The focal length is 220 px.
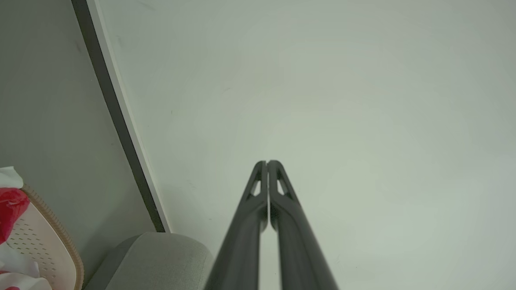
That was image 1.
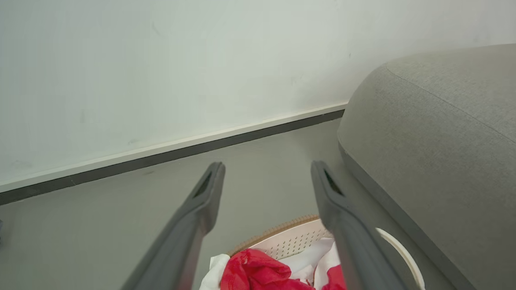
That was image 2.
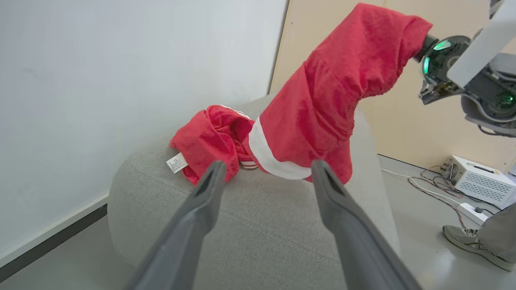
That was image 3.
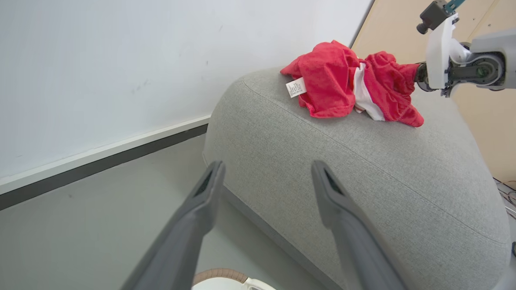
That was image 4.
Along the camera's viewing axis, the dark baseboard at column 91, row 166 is 506 mm out.
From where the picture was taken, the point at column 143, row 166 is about 587 mm away.
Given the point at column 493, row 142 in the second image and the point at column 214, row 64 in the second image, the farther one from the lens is the point at column 214, row 64 in the second image.
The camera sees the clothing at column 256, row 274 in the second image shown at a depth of 355 mm.
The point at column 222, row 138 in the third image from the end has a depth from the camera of 683 mm.
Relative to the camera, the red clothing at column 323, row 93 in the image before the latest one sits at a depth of 229 mm.
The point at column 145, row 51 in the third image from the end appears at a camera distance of 463 mm.
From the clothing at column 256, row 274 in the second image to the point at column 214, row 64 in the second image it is 472 mm.
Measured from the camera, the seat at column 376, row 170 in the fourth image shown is 309 mm away.
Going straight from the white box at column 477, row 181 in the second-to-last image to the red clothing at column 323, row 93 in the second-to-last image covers 1559 mm.
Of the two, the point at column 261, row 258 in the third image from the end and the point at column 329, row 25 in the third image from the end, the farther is the point at column 329, row 25 in the third image from the end.
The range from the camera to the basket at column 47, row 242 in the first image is 365 mm.
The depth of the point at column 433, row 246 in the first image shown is 915 mm.
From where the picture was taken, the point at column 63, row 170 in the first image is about 518 mm away.
